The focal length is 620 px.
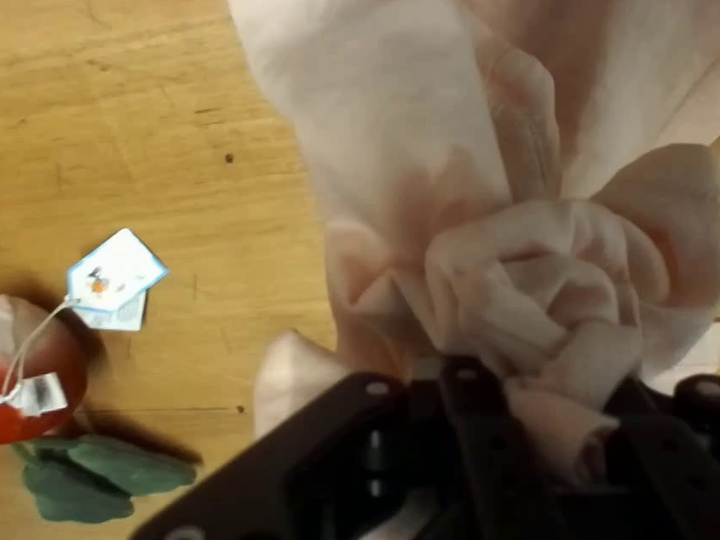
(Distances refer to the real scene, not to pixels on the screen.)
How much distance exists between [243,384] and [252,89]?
184mm

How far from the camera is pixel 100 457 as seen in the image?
1.302 feet

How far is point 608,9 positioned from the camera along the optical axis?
229 millimetres

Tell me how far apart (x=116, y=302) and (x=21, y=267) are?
6.2 centimetres

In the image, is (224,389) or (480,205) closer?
(480,205)

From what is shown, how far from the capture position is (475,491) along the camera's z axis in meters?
0.086

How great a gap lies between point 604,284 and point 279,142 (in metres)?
0.188

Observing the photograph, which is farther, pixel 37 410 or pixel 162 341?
pixel 162 341

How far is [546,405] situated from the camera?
112mm

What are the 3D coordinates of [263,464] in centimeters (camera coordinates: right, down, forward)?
(-1.5, 3.1, 9.9)

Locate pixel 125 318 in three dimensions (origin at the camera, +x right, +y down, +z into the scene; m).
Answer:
(-0.130, 0.027, 0.353)

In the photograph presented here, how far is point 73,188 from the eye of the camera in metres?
0.323

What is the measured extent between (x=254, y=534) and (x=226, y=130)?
23.2cm

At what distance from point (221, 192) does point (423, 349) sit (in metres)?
0.184

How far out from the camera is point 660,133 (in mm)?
246

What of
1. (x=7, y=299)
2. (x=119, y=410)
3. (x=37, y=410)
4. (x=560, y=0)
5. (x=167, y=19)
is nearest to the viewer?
(x=560, y=0)

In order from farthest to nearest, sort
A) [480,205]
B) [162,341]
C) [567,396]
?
[162,341] > [480,205] > [567,396]

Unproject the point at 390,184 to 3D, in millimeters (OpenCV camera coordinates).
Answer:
(8, -22, 162)

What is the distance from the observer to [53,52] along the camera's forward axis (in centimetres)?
28.3

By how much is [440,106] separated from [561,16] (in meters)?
0.108

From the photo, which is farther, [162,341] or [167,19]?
[162,341]

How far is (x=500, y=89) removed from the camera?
0.588ft

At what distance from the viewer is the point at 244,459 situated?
101mm
